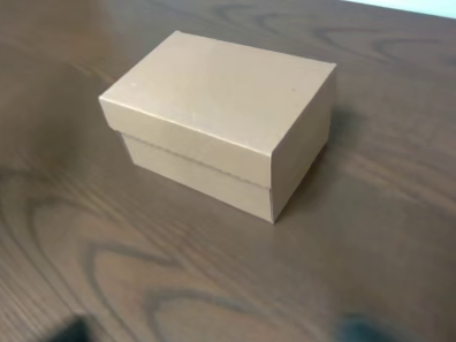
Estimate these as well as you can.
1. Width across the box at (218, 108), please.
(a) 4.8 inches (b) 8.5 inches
b
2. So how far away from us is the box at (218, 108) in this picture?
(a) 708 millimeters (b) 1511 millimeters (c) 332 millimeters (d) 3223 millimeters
c
